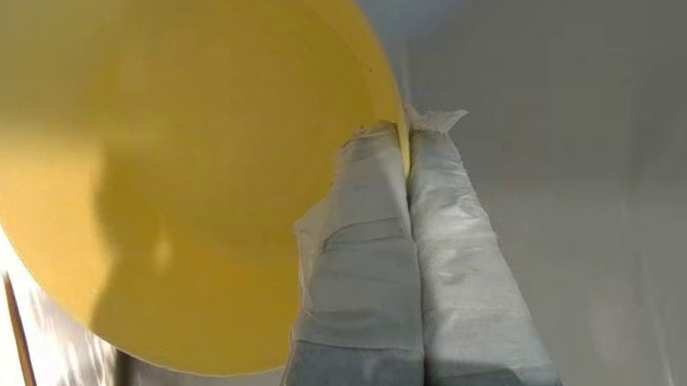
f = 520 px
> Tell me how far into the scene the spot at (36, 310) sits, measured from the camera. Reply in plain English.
The depth of the spot at (36, 310) is 18.9 inches.
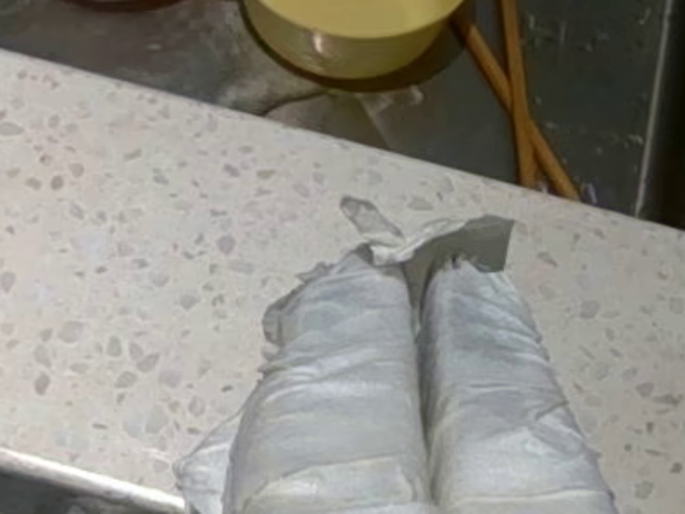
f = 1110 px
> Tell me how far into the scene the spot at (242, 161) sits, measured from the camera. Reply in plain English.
The depth of the spot at (242, 161) is 10.3 inches.
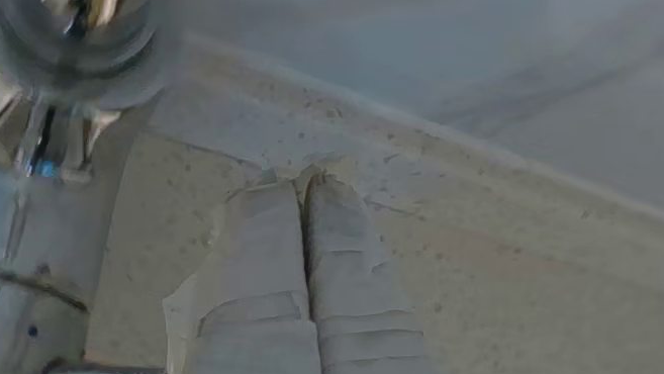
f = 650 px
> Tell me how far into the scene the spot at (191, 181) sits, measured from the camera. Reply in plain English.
The depth of the spot at (191, 181) is 9.7 inches.
